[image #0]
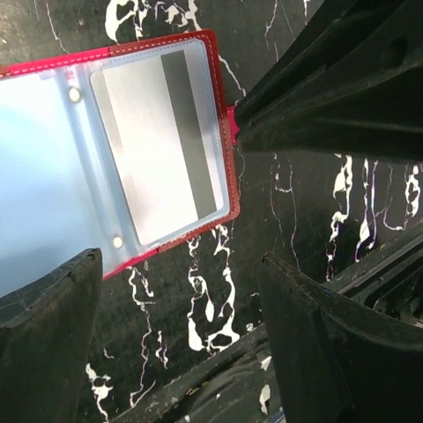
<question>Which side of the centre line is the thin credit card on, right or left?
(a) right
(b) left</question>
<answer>b</answer>
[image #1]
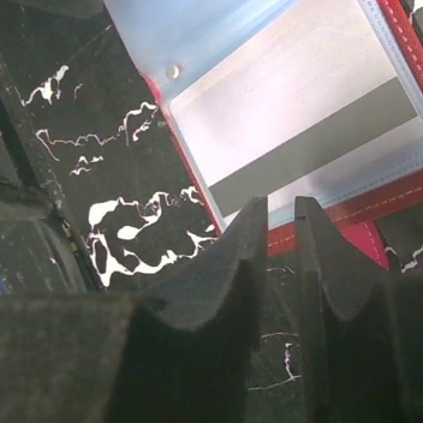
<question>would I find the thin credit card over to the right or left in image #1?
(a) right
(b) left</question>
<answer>a</answer>
